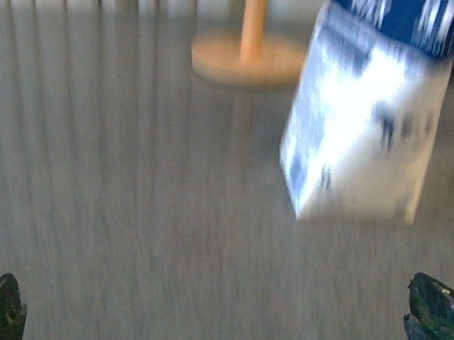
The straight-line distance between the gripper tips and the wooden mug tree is 42.3cm.
